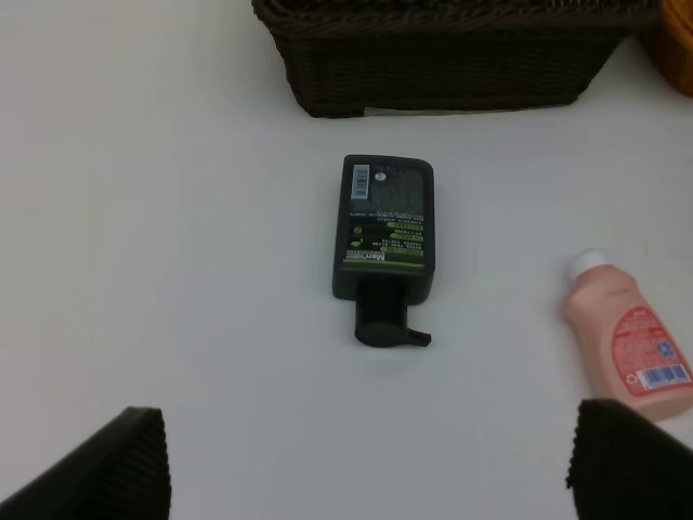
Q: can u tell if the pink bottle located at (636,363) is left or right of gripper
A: Right.
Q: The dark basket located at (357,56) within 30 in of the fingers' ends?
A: Yes.
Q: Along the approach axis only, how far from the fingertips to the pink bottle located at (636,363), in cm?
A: 22.1 cm.
